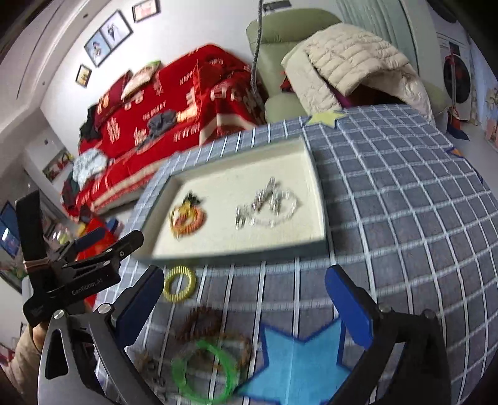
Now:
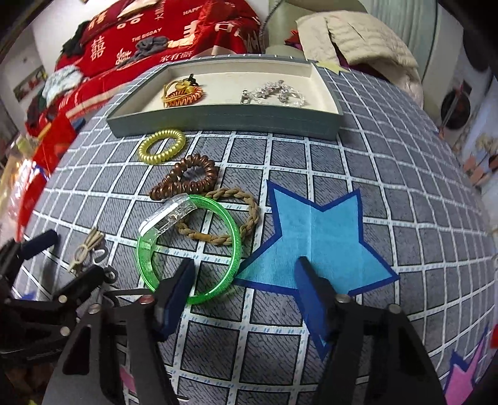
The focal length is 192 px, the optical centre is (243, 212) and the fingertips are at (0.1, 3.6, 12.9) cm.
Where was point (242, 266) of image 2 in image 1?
[241, 385]
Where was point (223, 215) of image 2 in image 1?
[223, 362]
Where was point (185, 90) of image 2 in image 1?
[188, 214]
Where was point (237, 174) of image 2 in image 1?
[236, 317]
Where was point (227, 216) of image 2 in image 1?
[224, 362]
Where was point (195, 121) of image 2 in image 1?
[200, 260]
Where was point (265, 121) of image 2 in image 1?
[256, 255]
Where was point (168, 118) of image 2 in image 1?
[178, 258]
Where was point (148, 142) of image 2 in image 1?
[168, 280]
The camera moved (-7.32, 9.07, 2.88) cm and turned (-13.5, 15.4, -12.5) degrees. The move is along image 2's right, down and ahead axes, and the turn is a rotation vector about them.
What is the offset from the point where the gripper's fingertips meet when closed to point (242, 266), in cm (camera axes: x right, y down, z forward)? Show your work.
In image 1: (241, 385)
Lens distortion: too large to triangulate
Estimated depth ~ 12.7 cm
Right of the camera = (x - centre x) * depth / focal length = (242 - 243) * 12.7 / 192 = -0.1 cm
Down from the camera = (y - centre y) * depth / focal length = (266 - 212) * 12.7 / 192 = 3.6 cm
From the fingertips = (right, down, depth) - fingertips = (-0.1, 3.6, 12.7) - (0.1, 3.6, 12.9) = (-0.2, 0.0, -0.2) cm
Is that point where the fingertips would close? yes
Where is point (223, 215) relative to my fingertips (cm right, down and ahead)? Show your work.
In image 1: (223, 362)
Lens distortion: too large to triangulate
Estimated depth ~ 12.6 cm
Right of the camera = (x - centre x) * depth / focal length = (223 - 243) * 12.6 / 192 = -1.3 cm
Down from the camera = (y - centre y) * depth / focal length = (215 - 212) * 12.6 / 192 = 0.2 cm
From the fingertips = (right, down, depth) - fingertips = (-1.3, 0.2, 12.6) - (0.1, 3.6, 12.9) = (-1.4, -3.4, -0.3) cm
Is that point where the fingertips would close? no
